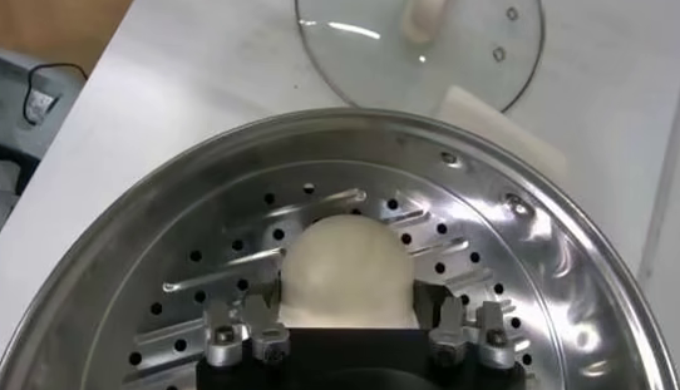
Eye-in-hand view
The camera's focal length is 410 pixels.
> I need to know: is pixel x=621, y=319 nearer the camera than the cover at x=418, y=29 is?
yes
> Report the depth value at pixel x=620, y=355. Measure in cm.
Depth: 19.9 cm.
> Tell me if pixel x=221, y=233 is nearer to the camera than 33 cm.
yes
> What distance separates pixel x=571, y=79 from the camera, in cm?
Roughly 47.3 cm from the viewpoint.
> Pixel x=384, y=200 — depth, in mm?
Its depth is about 256 mm.
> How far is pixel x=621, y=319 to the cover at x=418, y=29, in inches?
roughly 12.1 in
